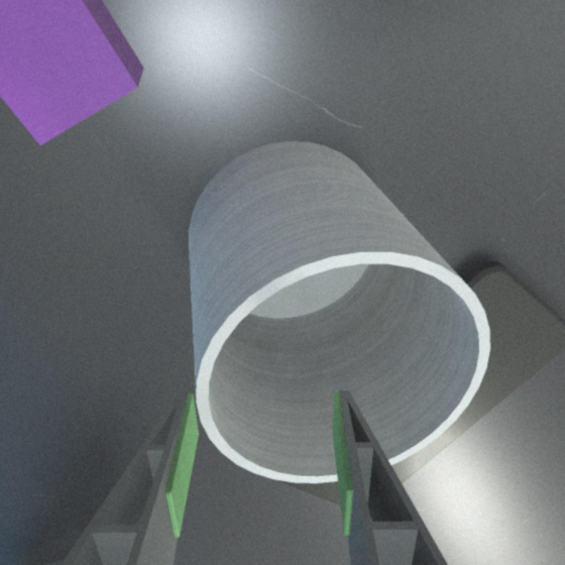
remaining TCP advance to the mug? (Unit: meters) A rough figure will do. Answer: Approximately 0.09 meters.
remaining TCP advance to the cube? (Unit: meters) A rough figure will do. Answer: Approximately 0.05 meters.
remaining TCP advance to the surface at 30,5? (Unit: meters) A rough figure will do. Answer: Approximately 0.05 meters.
remaining TCP advance to the surface at 348,190? (Unit: meters) A rough figure will do. Answer: Approximately 0.05 meters.
remaining TCP advance to the surface at 148,427? (Unit: meters) A rough figure will do. Answer: Approximately 0.08 meters.
